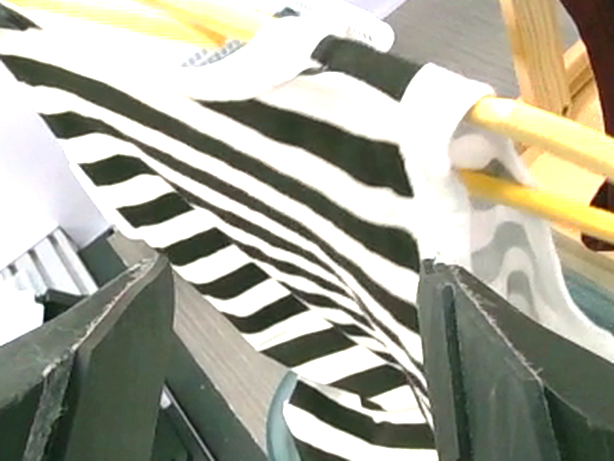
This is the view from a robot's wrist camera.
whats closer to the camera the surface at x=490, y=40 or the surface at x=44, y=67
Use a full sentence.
For the surface at x=490, y=40 versus the surface at x=44, y=67, closer to the camera is the surface at x=44, y=67.
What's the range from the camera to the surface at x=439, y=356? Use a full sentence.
The surface at x=439, y=356 appears at a camera distance of 13.6cm.
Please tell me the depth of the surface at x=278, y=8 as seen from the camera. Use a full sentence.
Seen from the camera, the surface at x=278, y=8 lies at a depth of 91.0cm.
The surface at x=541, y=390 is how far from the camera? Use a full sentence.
Relative to the camera, the surface at x=541, y=390 sits at a depth of 8.2cm.
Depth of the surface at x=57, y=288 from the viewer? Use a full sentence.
From the viewpoint of this photo, the surface at x=57, y=288 is 86.7cm away.
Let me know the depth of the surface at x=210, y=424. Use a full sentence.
Relative to the camera, the surface at x=210, y=424 sits at a depth of 68.0cm.
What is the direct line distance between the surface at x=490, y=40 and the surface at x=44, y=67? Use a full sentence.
The distance separating the surface at x=490, y=40 and the surface at x=44, y=67 is roughly 65.0cm.
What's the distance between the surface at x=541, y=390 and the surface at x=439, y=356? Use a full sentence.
The 3D distance between the surface at x=541, y=390 and the surface at x=439, y=356 comes to 5.4cm.
